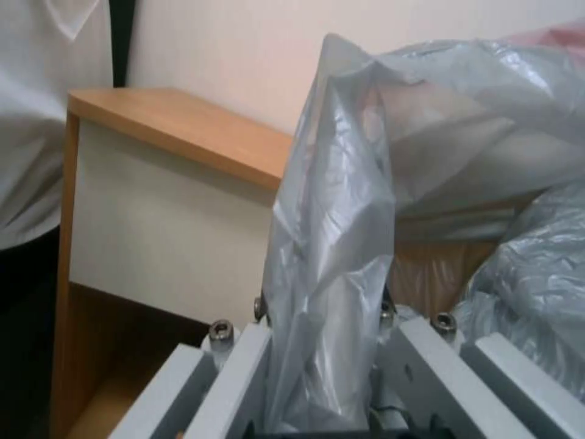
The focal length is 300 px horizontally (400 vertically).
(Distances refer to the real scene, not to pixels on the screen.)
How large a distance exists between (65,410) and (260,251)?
0.335 meters

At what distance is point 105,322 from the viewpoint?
0.475 meters

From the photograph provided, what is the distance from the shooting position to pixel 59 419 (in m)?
0.401

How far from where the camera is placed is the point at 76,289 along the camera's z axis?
368mm

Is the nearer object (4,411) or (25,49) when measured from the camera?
(25,49)

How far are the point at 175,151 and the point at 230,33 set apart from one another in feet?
1.180

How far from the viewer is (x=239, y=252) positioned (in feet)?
1.148

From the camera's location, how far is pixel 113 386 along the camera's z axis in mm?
507

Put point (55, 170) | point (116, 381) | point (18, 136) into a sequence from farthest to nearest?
point (116, 381)
point (55, 170)
point (18, 136)

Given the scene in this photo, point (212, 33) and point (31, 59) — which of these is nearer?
point (31, 59)

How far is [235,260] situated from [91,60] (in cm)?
32.4

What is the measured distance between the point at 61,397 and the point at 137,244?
21.3cm

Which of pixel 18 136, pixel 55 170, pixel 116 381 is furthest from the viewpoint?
pixel 116 381

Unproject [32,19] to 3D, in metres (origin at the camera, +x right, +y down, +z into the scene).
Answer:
(-0.294, -0.172, 0.329)

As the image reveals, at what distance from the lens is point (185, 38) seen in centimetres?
58.3

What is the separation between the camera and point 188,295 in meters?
0.360

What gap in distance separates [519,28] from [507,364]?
0.770 meters

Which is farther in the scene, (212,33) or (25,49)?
(212,33)

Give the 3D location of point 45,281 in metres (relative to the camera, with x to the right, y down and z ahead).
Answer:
(-0.400, 0.072, 0.472)

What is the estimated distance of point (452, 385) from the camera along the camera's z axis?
7.1 cm

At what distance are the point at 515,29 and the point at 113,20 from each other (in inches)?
31.75

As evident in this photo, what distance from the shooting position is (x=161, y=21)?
0.572 meters

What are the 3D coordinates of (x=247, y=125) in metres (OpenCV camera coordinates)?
(-0.080, -0.130, 0.528)
